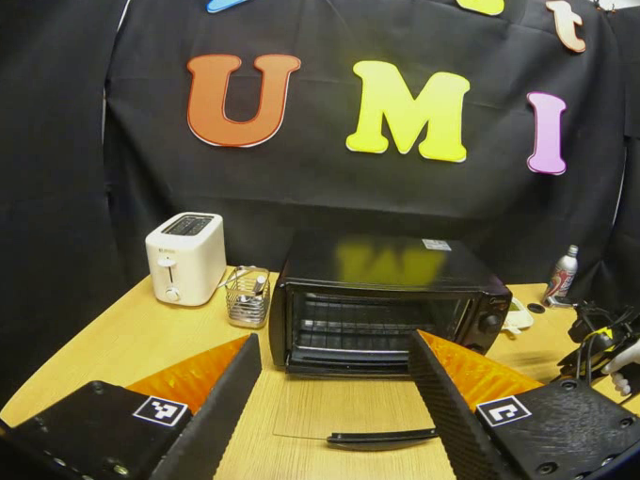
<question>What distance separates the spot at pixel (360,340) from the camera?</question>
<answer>44.7 centimetres</answer>
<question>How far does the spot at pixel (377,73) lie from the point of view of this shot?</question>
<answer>65.5 centimetres</answer>
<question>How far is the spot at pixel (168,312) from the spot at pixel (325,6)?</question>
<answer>91.8 centimetres</answer>
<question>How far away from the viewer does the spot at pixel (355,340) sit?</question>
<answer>44.6 centimetres</answer>
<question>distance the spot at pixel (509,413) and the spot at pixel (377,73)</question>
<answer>81.1 centimetres</answer>
